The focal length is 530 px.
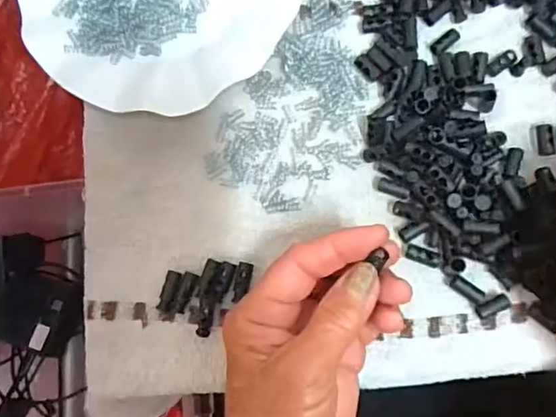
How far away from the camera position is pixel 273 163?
329mm

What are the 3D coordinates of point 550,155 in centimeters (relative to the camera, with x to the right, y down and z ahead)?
(16.2, -3.2, 32.0)

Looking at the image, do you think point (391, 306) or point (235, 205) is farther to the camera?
point (235, 205)

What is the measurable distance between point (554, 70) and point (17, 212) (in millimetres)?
585

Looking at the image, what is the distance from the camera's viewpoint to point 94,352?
0.32 metres

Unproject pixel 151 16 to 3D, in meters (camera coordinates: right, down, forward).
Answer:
(-0.085, -0.128, 0.343)

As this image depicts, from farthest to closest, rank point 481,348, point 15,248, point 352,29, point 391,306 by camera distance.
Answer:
point 15,248 → point 352,29 → point 481,348 → point 391,306

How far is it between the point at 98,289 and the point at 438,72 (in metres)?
0.25

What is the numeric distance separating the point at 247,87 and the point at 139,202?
101 mm

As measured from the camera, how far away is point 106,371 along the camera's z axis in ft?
1.03

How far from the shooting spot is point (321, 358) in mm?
242

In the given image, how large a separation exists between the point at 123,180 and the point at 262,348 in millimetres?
145

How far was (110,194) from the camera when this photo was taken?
1.085 feet

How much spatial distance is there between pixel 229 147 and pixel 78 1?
14.5 cm

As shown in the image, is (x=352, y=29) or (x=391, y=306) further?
(x=352, y=29)

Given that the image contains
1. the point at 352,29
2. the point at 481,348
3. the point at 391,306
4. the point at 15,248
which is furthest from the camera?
the point at 15,248

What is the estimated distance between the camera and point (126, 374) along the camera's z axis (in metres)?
0.31

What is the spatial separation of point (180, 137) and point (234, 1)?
9.7 cm

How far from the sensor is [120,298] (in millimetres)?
319

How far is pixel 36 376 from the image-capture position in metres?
0.59

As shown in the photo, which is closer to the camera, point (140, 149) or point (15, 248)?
point (140, 149)

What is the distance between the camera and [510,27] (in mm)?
336

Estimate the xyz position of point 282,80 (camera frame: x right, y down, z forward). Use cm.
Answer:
(0.2, -8.2, 33.6)
